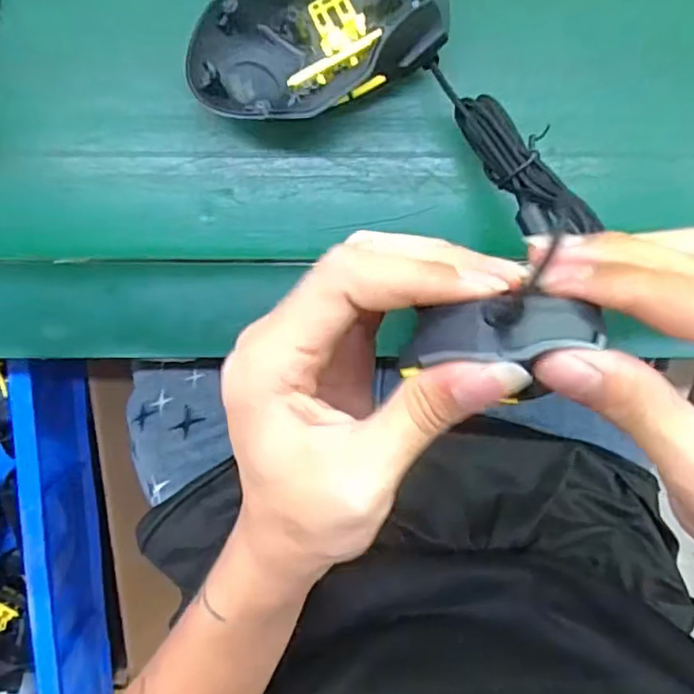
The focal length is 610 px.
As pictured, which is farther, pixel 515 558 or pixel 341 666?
pixel 515 558

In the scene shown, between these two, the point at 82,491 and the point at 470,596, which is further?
the point at 82,491

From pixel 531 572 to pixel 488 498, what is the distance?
0.059 m

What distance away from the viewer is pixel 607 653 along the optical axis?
254mm

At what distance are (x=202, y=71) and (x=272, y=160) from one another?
0.171 feet

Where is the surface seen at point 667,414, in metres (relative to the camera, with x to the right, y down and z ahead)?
(0.089, 0.019, 0.168)

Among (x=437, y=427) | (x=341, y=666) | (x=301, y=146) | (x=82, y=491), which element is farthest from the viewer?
(x=82, y=491)

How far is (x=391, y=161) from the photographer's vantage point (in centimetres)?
31.7

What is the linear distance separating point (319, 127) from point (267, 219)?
0.174 feet

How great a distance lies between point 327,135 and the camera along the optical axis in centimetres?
31.6

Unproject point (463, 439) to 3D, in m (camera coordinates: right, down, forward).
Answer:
(0.073, 0.058, 0.380)

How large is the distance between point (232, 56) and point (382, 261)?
6.95 inches

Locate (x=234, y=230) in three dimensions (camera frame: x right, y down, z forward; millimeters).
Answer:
(-59, -60, 327)

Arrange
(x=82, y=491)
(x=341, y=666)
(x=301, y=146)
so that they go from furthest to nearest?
(x=82, y=491), (x=301, y=146), (x=341, y=666)

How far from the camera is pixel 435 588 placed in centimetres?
30.8

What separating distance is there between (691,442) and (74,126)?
30.9cm

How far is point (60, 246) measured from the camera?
33.2cm

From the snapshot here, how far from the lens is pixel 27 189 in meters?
0.324

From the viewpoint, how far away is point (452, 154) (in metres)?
0.319

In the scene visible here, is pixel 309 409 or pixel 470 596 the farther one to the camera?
pixel 470 596

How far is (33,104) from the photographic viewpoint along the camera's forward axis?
315 millimetres

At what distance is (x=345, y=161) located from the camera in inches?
12.53

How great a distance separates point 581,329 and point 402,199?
16.9cm
